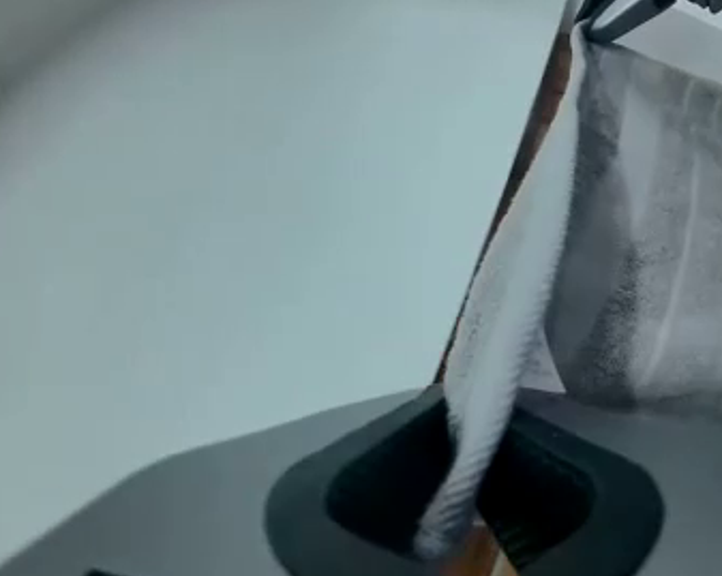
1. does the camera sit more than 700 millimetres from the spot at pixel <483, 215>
no
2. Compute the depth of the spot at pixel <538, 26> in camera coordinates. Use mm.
I'd estimate 443 millimetres.
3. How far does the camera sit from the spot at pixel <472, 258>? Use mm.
Around 292 millimetres.
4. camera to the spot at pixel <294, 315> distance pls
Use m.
I'd say 0.303 metres.
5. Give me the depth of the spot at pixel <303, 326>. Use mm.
About 298 millimetres from the camera.
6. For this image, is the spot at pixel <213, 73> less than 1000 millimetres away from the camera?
yes
